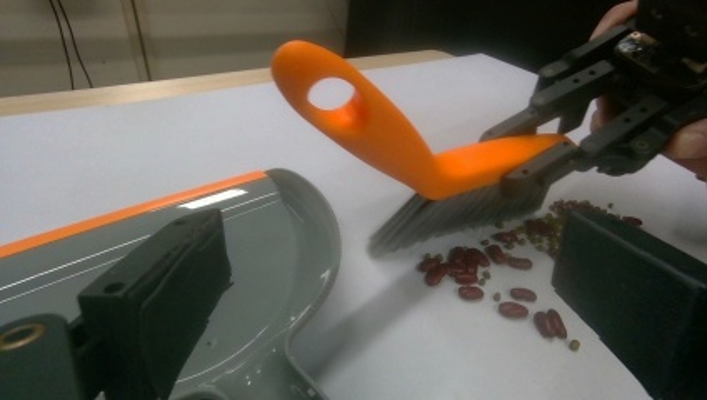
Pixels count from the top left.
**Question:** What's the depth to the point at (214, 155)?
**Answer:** 28.8 centimeters

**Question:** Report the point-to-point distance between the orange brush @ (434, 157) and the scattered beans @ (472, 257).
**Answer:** 8.8 centimeters

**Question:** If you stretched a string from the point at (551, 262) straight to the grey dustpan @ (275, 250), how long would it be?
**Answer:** 17.8 centimeters

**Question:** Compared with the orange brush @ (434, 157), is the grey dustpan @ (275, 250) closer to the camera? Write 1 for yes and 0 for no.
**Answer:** 0

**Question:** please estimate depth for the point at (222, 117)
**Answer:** 34.0 centimeters

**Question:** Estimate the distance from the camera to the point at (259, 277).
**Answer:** 19.6 centimeters

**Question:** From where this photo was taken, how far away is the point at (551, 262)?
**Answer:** 23.7 centimeters

